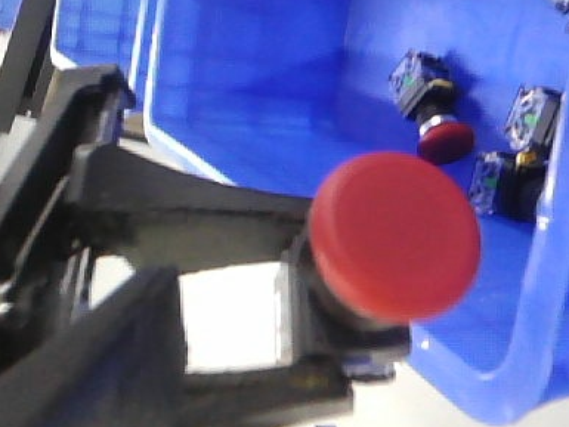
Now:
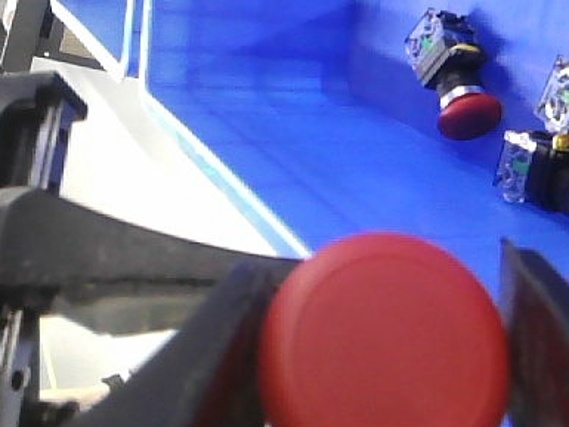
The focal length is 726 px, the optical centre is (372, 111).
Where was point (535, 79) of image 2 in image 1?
[502, 109]
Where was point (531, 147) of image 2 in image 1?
[498, 163]
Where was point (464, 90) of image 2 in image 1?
[440, 119]
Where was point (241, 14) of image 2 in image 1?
[240, 56]
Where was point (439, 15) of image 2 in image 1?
[419, 55]
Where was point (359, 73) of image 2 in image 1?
[346, 112]
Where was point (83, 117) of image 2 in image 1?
[136, 106]
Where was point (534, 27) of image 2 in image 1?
[500, 64]
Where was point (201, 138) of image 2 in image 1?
[206, 160]
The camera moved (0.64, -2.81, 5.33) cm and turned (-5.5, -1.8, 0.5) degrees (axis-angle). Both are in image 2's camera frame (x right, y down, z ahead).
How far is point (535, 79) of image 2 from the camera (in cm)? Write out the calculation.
In image 1: (502, 109)
Lens distortion: small
With the camera's turn undone = (502, 109) rotated by (5.5, 1.8, -0.5) degrees = (526, 38)
Parallax in y = 38 − 79 = -41 px
Pixels from centre = 38 − 111 = -73 px
Depth = (focal length × move down − pixels from centre × move ahead) ÷ parallax = (726 × (-2.81) − (-73) × 5.33) ÷ (-41) = (-2040.06 − (-389.09)) ÷ (-41) = -1650.97 ÷ (-41) = 40.3 cm
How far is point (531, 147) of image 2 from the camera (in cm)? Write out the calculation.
In image 1: (498, 163)
Lens distortion: small
With the camera's turn undone = (498, 163) rotated by (5.5, 1.8, -0.5) degrees = (521, 92)
Parallax in y = 92 − 147 = -55 px
Pixels from centre = 92 − 111 = -19 px
Depth = (focal length × move down − pixels from centre × move ahead) ÷ parallax = (726 × (-2.81) − (-19) × 5.33) ÷ (-55) = (-2040.06 − (-101.27)) ÷ (-55) = -1938.79 ÷ (-55) = 35.3 cm
